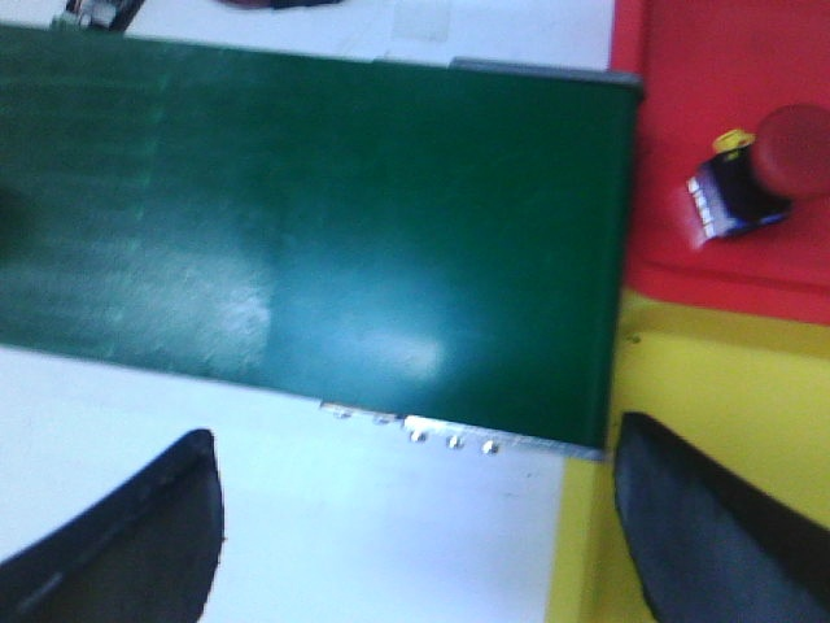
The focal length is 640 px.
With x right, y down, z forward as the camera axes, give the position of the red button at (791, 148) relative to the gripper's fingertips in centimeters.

(13.9, -8.7, 12.3)

